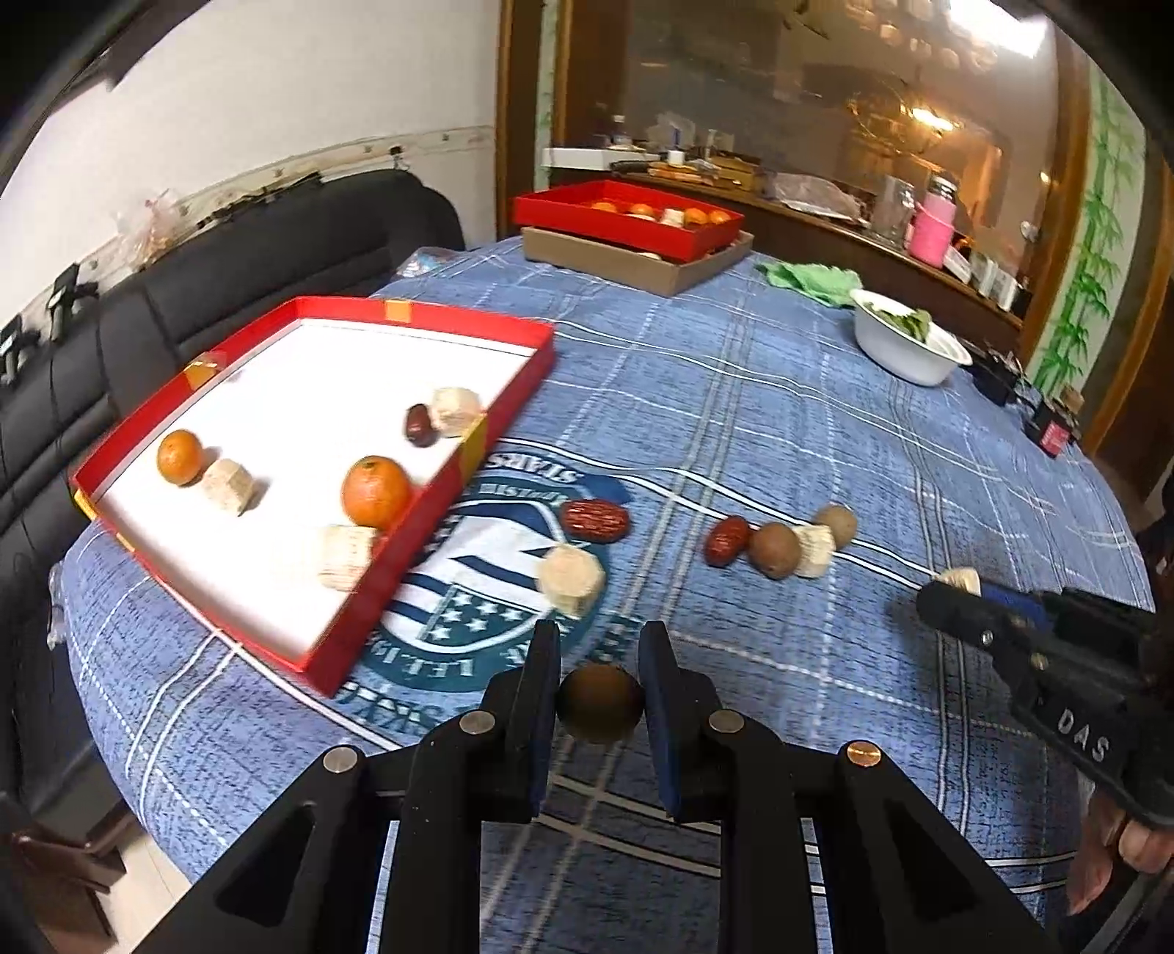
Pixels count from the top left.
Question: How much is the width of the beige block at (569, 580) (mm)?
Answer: 27

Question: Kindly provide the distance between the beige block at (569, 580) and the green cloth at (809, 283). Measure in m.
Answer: 0.556

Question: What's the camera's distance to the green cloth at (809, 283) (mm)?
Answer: 493

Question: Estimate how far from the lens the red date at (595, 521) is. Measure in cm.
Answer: 19.5

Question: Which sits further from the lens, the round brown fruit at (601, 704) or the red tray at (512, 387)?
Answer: red tray

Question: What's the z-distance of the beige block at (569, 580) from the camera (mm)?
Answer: 172

